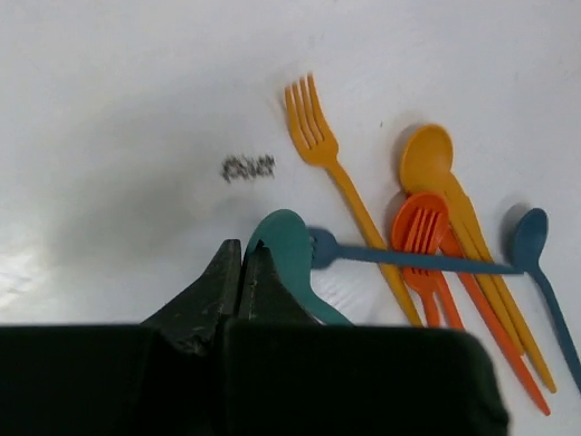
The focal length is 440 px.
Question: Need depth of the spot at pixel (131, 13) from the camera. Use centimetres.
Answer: That's 20 centimetres.

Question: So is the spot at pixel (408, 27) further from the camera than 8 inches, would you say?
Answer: Yes

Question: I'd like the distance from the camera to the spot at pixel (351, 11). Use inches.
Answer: The depth is 10 inches.

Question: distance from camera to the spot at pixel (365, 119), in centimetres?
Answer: Its depth is about 25 centimetres.

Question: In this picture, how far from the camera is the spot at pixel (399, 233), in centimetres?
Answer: 25 centimetres.

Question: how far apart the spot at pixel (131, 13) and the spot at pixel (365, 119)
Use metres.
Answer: Somewhere around 0.14 metres.

